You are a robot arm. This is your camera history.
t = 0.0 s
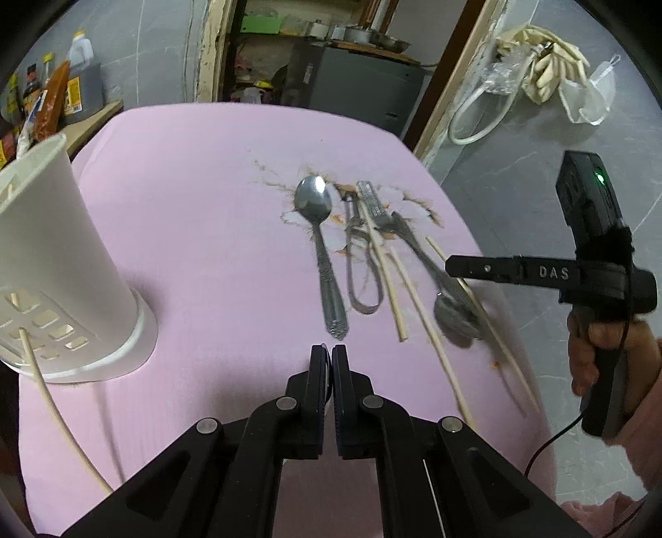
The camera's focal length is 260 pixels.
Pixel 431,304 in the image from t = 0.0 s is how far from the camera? roughly 198 mm
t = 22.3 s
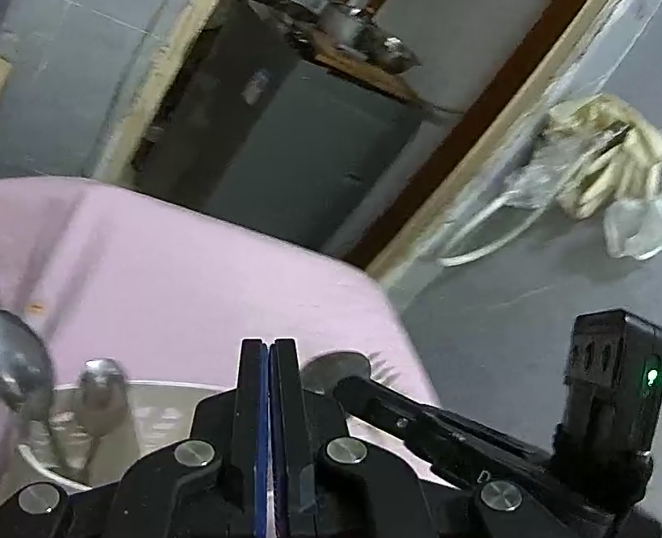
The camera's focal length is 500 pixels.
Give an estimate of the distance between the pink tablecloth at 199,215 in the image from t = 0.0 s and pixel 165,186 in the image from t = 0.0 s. roughly 63 mm
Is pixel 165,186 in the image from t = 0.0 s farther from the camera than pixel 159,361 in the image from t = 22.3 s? nope
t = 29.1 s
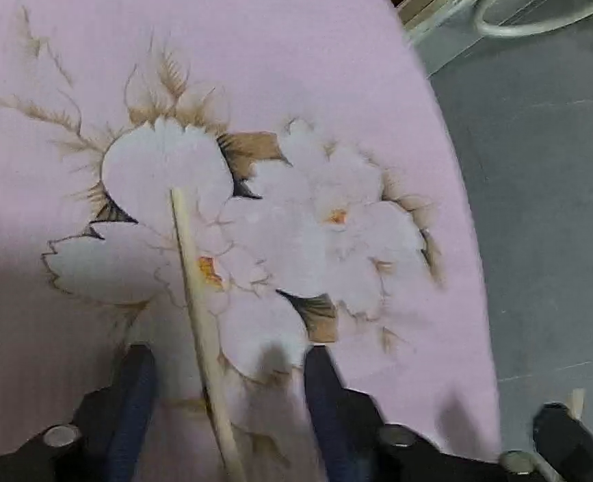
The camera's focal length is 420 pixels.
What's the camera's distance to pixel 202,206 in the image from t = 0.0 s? roughly 204 mm
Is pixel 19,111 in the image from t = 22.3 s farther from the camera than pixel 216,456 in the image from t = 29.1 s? yep
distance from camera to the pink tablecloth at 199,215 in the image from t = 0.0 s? roughly 197 mm
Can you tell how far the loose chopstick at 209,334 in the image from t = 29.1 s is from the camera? roughly 125 mm
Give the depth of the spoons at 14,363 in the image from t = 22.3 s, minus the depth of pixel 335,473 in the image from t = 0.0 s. 70 mm
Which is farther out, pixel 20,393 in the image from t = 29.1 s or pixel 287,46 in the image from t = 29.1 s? pixel 287,46 in the image from t = 29.1 s
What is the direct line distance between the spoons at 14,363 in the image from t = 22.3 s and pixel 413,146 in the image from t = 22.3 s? roughly 1405 mm
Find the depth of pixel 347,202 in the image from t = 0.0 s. roughly 255 mm
